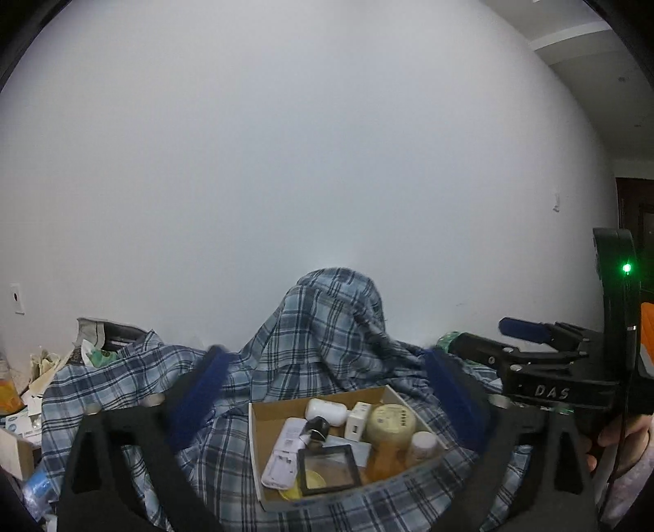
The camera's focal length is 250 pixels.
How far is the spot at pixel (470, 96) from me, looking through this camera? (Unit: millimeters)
~561 mm
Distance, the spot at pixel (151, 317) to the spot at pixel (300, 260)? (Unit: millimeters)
~365 mm
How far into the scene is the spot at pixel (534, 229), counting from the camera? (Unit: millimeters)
~739 mm
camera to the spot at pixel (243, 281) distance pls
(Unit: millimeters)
~502 mm
